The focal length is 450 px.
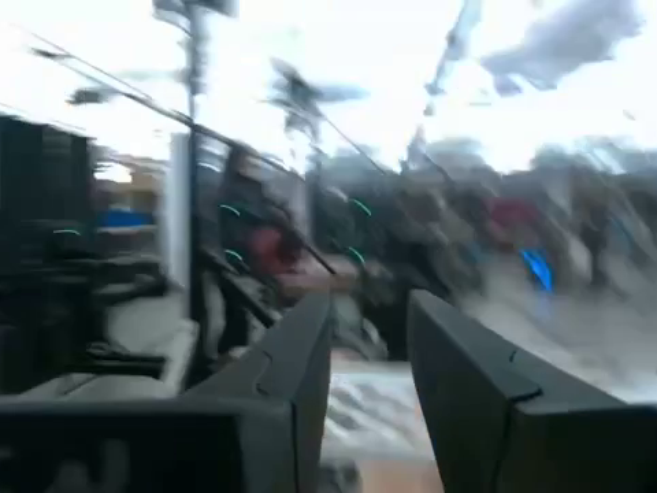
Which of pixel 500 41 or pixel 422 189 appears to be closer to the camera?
pixel 500 41

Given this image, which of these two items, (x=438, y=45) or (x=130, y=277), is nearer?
(x=130, y=277)

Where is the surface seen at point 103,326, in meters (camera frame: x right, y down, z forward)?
(-0.432, 0.153, 0.847)

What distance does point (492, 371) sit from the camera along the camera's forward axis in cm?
6.7

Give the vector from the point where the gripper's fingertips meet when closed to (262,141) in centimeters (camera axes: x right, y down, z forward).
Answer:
(-33.9, -53.6, 208.7)

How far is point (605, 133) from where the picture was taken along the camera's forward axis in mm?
2825

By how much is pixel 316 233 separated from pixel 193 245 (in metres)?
1.783

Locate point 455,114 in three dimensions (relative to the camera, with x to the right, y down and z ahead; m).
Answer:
(0.767, -0.802, 2.697)

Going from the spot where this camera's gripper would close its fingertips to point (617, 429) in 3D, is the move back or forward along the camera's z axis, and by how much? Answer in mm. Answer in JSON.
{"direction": "back", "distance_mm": 69}

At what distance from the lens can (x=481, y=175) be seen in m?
3.031

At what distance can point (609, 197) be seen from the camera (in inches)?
124.52

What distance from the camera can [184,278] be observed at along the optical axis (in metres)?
0.774

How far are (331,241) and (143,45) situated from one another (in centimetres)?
147.0

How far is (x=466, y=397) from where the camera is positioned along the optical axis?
72mm

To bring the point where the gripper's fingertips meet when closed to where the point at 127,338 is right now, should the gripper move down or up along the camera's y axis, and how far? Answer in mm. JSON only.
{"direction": "down", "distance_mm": 167}

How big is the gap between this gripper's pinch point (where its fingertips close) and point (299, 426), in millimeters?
42

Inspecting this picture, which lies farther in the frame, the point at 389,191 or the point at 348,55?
the point at 389,191

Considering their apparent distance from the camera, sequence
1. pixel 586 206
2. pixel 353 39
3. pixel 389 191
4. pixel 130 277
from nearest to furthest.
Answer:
pixel 130 277 → pixel 353 39 → pixel 389 191 → pixel 586 206

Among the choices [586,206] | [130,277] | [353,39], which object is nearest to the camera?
[130,277]

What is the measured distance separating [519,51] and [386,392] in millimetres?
2464

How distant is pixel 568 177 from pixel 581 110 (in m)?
0.507

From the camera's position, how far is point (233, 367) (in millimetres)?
68

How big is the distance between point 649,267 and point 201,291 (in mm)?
3544

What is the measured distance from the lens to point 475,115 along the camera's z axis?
107.03 inches

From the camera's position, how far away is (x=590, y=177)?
10.278 ft

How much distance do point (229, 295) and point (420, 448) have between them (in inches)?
22.69

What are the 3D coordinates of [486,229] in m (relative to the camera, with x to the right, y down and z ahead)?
(1.079, -0.118, 3.044)
